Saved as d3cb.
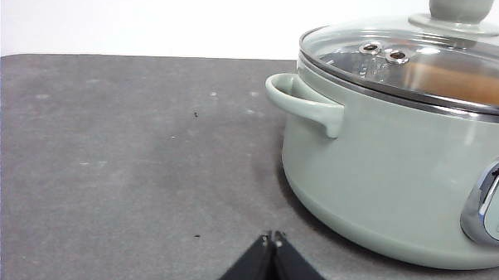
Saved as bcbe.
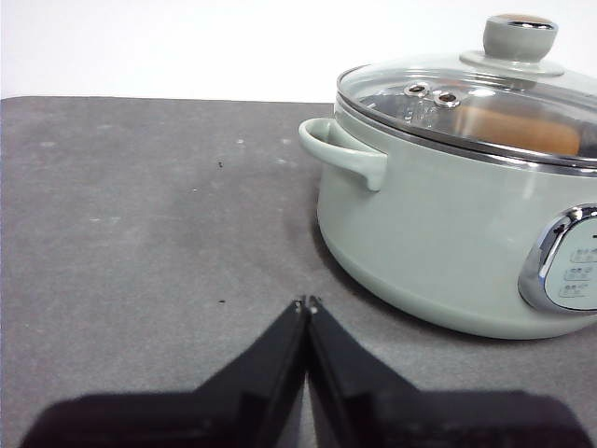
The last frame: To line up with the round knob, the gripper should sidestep right.
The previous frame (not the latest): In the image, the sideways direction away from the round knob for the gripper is left.
